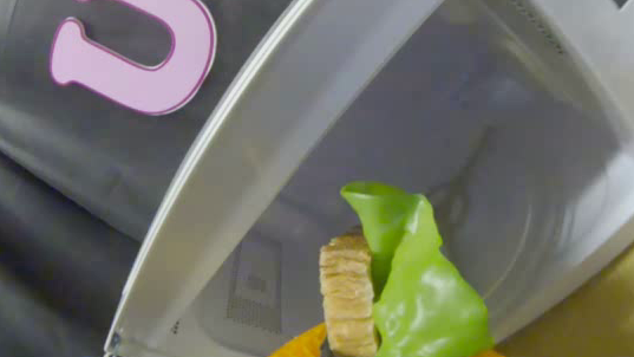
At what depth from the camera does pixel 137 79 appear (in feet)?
1.821

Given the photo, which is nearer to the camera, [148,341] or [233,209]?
[233,209]

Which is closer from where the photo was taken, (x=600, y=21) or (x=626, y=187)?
(x=600, y=21)

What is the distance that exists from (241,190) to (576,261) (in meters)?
0.207

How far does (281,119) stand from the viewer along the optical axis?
122 mm

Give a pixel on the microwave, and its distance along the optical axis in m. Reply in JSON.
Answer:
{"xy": [563, 27], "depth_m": 0.106}

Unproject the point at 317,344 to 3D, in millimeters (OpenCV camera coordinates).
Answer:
(-2, 63, 116)

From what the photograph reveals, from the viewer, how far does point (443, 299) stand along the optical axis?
0.336ft

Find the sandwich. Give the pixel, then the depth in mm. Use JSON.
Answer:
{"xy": [385, 299], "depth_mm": 109}

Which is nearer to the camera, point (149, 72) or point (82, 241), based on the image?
point (149, 72)

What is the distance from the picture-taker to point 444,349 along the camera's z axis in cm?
9.6

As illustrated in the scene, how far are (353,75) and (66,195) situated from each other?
0.859m

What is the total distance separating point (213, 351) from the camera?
209 millimetres

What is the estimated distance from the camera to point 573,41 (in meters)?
0.110

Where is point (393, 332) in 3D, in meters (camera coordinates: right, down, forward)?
(0.021, 0.052, 0.103)

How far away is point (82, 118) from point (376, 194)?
26.65 inches

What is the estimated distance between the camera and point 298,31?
0.343 feet

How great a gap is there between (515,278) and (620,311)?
0.085 meters

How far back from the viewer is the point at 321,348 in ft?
0.357
